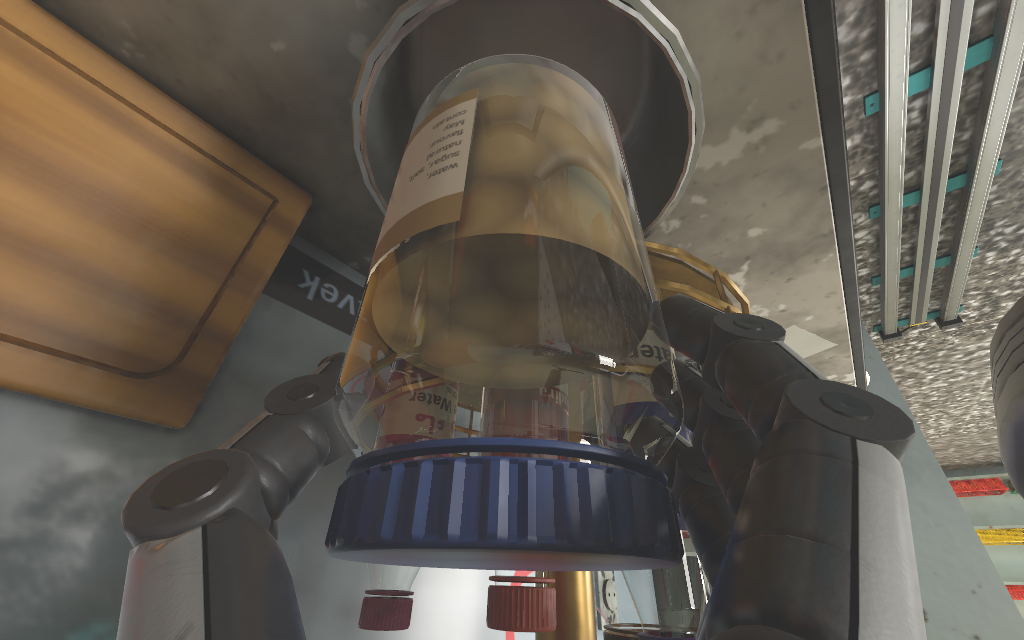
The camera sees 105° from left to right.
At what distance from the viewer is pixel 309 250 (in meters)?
0.41

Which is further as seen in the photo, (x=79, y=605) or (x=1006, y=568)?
(x=1006, y=568)

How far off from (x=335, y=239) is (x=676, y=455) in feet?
1.29

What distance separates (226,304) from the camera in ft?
0.99

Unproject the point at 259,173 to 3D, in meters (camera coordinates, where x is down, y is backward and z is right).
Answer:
(-0.121, -0.327, -0.209)

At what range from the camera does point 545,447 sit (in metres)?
0.07

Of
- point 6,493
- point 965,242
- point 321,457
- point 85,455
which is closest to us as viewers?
point 321,457

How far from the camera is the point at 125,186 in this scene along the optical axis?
264mm

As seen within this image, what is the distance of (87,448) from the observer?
245 mm

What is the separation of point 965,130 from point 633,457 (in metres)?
1.64

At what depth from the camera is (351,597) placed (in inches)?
13.36

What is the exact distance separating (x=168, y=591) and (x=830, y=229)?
496 mm

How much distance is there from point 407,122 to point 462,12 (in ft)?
0.25

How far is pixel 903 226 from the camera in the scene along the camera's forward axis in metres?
1.35

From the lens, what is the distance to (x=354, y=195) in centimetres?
36.4

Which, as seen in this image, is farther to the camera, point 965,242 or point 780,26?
point 965,242

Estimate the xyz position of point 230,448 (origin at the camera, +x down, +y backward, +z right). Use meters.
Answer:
(0.029, -0.089, -0.064)

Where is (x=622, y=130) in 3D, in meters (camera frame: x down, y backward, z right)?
(-0.143, -0.299, 0.084)

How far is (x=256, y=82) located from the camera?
28.2 centimetres

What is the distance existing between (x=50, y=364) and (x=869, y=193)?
1.77 m

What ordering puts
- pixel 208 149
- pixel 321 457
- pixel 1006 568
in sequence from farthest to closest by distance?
pixel 1006 568 > pixel 208 149 > pixel 321 457

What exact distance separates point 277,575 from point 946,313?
249.5cm

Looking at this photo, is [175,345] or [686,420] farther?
[175,345]
